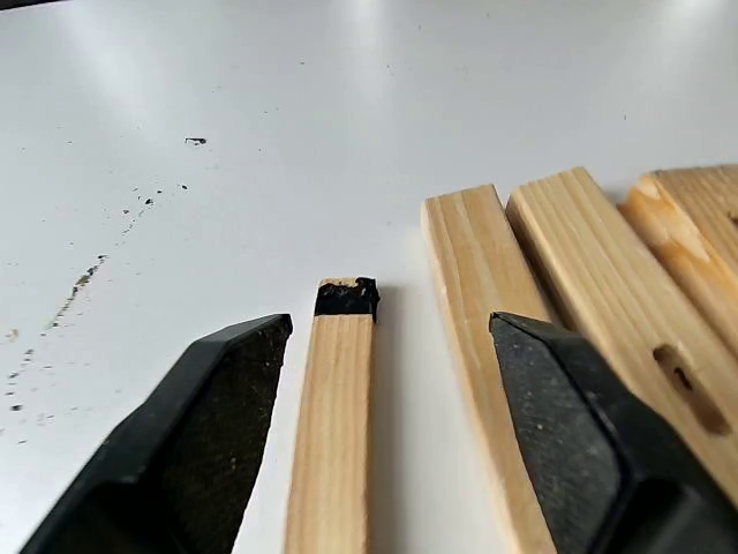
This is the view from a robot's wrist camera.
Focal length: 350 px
### Guess how far the surface at x=426, y=182 is from the lens. No need to be exact.
21 cm

### Guess how far the surface at x=104, y=412 is from the lens. No need to be exact.
14 cm

### Guess how far the surface at x=423, y=174 is from the lens. No need to be exact.
21 cm

### Guess how far the surface at x=677, y=396 is from the lens. No need to be exact.
11 cm

### Guess how far the surface at x=408, y=439 is from the lens. No need to be exact.
13 cm

### Guess how far the surface at x=137, y=264 is from the lens. No need to be exact.
18 cm

### Distance of the surface at x=68, y=382 from camera < 9 cm?
no

### Find the real distance, not the image one, between the surface at x=137, y=264 and the surface at x=68, y=382. No need to be exact.
6 cm

